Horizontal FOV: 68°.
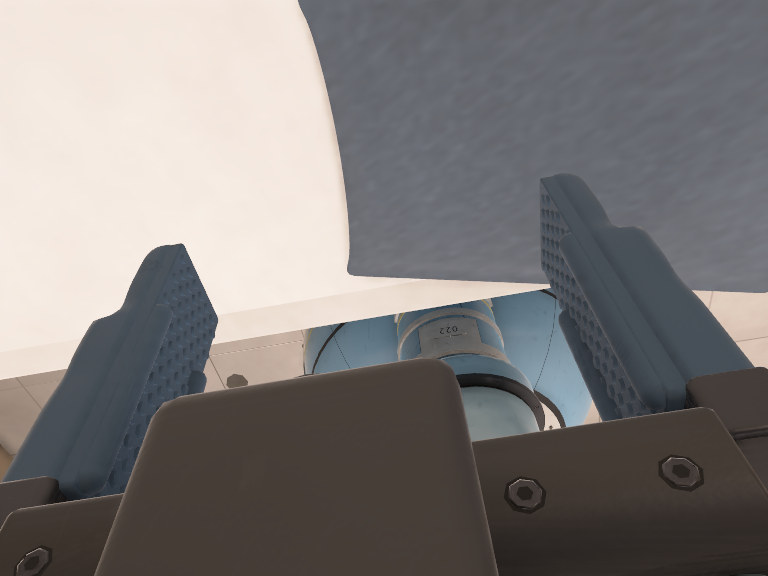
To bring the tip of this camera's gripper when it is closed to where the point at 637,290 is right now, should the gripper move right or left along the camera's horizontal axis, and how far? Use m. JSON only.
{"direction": "right", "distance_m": 0.051}

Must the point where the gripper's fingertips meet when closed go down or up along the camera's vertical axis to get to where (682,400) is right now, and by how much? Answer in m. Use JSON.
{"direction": "down", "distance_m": 0.027}

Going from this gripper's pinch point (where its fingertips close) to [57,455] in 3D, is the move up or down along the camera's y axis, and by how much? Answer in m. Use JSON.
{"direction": "down", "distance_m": 0.038}

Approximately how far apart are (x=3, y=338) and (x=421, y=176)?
40.3 cm

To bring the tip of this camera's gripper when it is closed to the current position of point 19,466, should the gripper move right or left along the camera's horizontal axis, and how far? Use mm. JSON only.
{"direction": "left", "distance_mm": 58}

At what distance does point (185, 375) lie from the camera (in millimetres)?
140

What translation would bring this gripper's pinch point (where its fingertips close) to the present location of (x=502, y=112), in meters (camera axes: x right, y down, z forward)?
(0.081, -0.103, 0.207)

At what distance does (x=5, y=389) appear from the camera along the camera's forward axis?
1770 mm

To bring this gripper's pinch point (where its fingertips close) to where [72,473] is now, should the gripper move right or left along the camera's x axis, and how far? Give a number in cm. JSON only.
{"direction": "left", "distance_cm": 4.7}

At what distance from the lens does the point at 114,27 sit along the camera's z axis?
1.188ft

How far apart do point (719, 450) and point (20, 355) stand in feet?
1.95

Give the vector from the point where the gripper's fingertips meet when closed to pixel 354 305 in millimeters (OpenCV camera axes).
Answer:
(-22, 25, 348)

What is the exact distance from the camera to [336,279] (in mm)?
488

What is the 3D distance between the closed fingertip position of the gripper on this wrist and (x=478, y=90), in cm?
24.1

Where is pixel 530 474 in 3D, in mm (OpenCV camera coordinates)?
(18, 22, 68)

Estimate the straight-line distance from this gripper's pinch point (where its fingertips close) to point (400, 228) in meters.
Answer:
0.28

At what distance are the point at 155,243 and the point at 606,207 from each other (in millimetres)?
344

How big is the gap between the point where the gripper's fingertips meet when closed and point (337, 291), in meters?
0.34

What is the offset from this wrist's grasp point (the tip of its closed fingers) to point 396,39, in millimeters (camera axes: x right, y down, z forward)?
(12, -145, 196)

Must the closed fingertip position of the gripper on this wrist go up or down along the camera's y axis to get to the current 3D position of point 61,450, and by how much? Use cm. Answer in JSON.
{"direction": "down", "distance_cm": 3.8}
